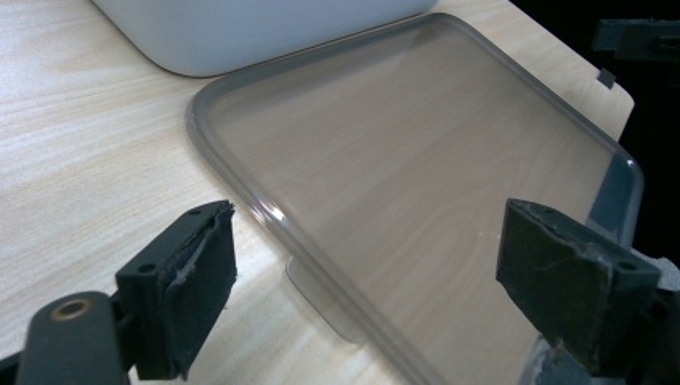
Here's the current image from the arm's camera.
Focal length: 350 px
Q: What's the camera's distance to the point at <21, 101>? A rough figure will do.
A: 14 cm
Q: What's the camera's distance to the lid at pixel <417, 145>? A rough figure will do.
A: 23 cm
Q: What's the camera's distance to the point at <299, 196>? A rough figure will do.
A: 17 cm
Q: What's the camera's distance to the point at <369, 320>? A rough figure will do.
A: 15 cm
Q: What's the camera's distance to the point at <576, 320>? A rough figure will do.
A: 7 cm
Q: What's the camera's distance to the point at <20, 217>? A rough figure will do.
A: 12 cm
